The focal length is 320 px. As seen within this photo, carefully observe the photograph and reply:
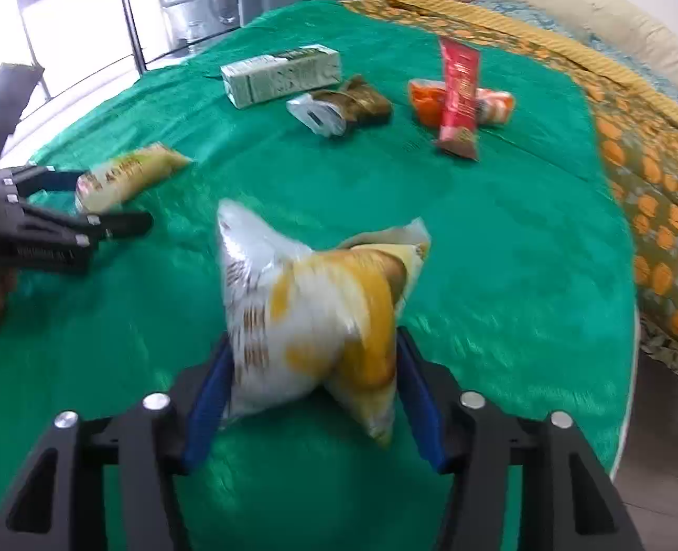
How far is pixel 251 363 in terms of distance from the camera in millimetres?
96

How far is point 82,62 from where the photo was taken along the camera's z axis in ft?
5.483

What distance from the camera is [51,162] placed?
244 millimetres

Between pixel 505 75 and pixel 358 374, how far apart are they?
50.0 centimetres

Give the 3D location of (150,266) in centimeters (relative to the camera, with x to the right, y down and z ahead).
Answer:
(-10.6, -0.5, 16.1)

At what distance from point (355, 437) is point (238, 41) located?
0.643 metres

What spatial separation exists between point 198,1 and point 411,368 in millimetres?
2983

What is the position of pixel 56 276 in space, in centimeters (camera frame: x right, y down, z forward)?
(-18.5, 0.3, 15.3)

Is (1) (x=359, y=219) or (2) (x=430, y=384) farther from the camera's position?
(1) (x=359, y=219)

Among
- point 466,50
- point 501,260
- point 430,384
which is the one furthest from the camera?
point 466,50

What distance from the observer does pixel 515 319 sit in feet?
0.487

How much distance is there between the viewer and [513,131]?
0.893ft

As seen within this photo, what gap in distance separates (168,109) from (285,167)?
20.4cm

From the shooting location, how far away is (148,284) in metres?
0.153

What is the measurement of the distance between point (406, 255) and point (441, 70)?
0.391m

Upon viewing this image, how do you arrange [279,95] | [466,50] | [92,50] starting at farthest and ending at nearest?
[92,50], [279,95], [466,50]

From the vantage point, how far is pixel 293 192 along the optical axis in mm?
201

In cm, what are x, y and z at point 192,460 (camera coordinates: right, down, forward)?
(-3.3, 4.4, 6.0)

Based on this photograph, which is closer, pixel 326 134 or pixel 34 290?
pixel 34 290

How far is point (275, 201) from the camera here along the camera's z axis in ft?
0.643

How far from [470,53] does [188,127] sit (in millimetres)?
279

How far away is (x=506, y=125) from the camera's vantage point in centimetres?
27.8

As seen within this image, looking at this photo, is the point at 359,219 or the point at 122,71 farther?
the point at 122,71
